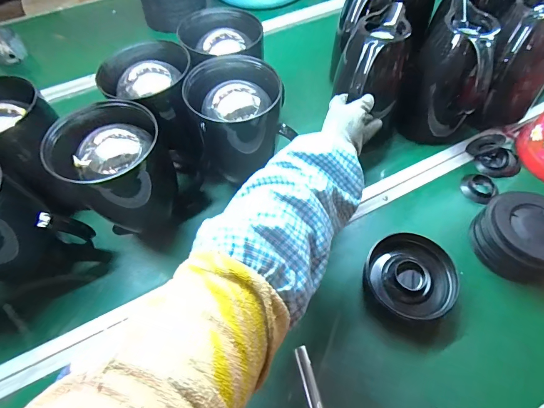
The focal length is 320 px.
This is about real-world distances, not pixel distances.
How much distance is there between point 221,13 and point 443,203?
47.6 centimetres

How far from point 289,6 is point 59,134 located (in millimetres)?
782

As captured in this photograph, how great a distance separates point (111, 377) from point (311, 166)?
0.868 ft

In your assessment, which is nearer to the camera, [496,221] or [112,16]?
[496,221]

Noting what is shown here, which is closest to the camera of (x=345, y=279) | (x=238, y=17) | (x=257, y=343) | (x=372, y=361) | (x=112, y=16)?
(x=257, y=343)

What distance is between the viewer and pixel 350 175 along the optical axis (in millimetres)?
366

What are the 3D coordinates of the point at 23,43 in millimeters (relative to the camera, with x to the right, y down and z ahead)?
(-587, -381, 795)

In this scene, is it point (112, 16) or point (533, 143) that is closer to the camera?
point (533, 143)

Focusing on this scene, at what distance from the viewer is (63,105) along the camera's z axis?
0.658 m

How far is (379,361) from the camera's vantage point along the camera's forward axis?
0.423 metres

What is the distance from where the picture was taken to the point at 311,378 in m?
0.359

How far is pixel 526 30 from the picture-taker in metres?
0.464

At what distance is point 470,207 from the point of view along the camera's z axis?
1.700 feet

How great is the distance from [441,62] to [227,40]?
1.140ft

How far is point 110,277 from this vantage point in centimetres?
52.7

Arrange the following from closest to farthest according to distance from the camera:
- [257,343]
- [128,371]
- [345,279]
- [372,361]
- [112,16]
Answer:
[128,371] < [257,343] < [372,361] < [345,279] < [112,16]

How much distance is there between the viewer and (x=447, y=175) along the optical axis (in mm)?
564

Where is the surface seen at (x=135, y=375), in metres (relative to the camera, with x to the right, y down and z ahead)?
(-0.074, 0.093, 0.179)

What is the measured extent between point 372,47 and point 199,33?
10.76 inches

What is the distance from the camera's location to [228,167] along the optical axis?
1.719ft

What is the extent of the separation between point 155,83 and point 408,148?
469 millimetres

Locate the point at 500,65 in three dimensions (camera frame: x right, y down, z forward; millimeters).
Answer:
(357, -217, 487)

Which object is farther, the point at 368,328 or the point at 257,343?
the point at 368,328
